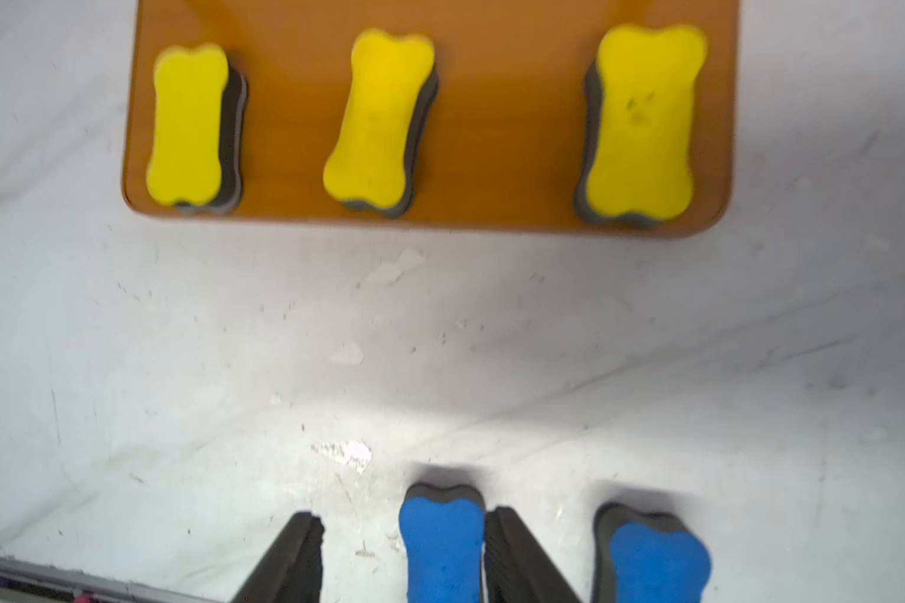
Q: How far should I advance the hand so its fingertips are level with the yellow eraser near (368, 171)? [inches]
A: 4.6 in
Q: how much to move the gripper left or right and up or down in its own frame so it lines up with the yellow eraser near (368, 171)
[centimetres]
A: 1.5 cm left, 5.9 cm up
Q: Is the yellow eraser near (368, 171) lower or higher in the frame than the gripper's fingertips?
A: higher
